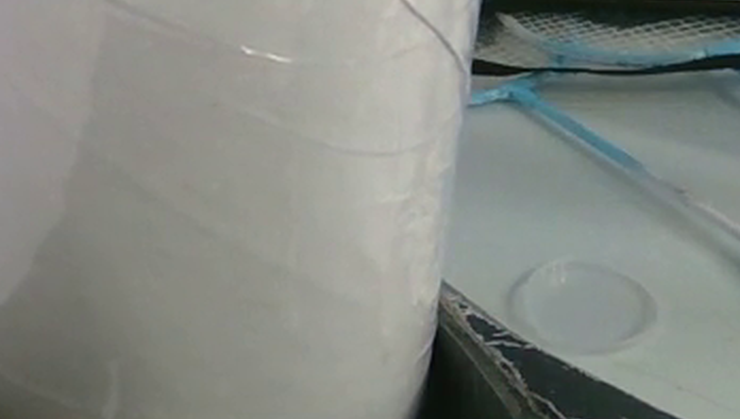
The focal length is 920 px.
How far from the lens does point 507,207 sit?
0.548 meters

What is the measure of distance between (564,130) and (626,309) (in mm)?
166

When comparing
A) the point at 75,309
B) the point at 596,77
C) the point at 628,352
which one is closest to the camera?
the point at 75,309

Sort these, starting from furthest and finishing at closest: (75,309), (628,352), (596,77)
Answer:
1. (596,77)
2. (628,352)
3. (75,309)

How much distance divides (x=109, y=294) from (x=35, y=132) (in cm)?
1.7

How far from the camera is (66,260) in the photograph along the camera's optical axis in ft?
0.277

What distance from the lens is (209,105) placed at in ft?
0.262

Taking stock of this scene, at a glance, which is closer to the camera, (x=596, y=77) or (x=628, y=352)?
(x=628, y=352)

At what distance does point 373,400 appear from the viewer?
0.328 ft

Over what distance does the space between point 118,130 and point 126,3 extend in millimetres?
11

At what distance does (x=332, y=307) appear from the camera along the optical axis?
0.300 ft

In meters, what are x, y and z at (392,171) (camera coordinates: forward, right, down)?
(0.092, 0.002, -0.004)

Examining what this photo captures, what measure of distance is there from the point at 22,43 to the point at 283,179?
0.027m

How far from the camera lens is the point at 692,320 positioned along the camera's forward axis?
0.463 m

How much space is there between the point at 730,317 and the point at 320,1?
42.2 centimetres

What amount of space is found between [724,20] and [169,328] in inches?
25.17

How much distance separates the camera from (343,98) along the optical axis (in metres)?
0.084

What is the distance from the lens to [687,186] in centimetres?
54.6

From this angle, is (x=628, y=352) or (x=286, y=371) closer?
(x=286, y=371)

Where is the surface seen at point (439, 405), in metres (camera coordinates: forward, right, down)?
(0.119, 0.008, 0.025)

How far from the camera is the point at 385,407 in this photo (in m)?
0.103

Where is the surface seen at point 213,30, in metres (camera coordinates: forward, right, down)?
(0.078, -0.014, -0.015)
